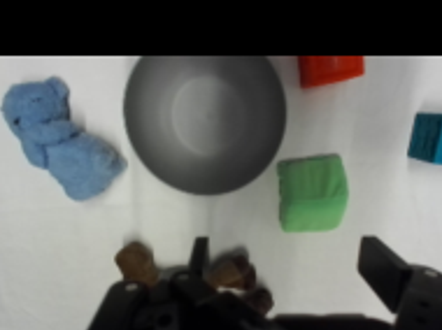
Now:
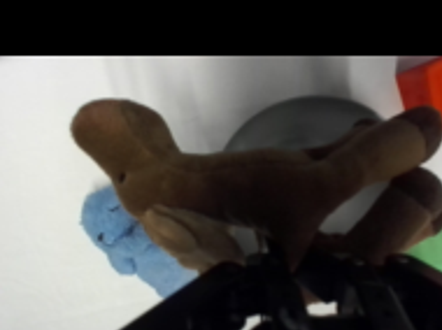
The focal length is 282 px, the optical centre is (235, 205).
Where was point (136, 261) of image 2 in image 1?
[48, 152]
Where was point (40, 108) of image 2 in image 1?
out of view
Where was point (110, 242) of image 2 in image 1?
[25, 127]
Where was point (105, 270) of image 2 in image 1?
[20, 170]
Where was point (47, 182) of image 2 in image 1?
out of view
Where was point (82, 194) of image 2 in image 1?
[9, 88]
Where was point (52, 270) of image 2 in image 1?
out of view
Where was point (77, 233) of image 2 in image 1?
out of view
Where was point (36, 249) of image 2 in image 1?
out of view
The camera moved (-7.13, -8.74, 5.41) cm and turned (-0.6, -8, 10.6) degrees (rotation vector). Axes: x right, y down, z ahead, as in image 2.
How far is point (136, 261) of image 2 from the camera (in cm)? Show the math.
Match in image 1: (48, 152)
Lens distortion: small
Corrected for the turn = (48, 152) rotated by (0.6, 8, -10.6) degrees = (94, 182)
Parallax in y = 182 - 261 = -79 px
Pixels from centre = 182 - 205 = -23 px
Depth = (focal length * move down - pixels from centre * move ahead) / parallax = (282 * (-8.74) - (-23) * 5.41) / (-79) = (-2464.68 - (-124.43)) / (-79) = -2340.25 / (-79) = 29.6 cm
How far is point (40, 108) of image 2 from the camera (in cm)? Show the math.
Match in image 1: out of view, so can't triangulate
Depth by eye ≈ 30.5 cm
